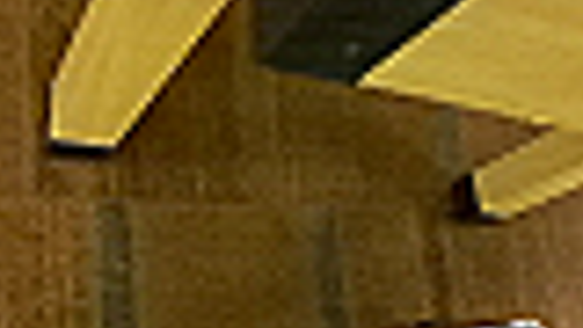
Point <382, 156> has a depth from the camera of 1.150 metres.
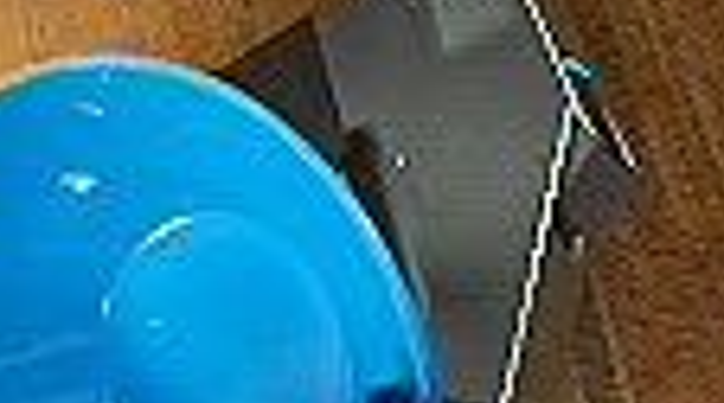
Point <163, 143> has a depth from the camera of 0.177 metres.
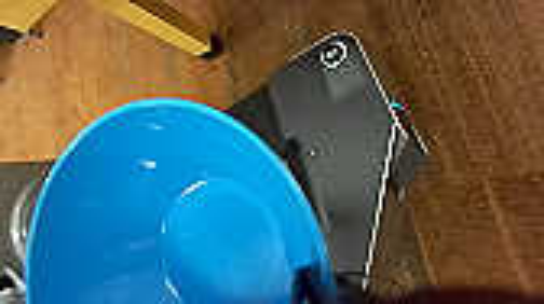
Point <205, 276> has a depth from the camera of 0.192 metres.
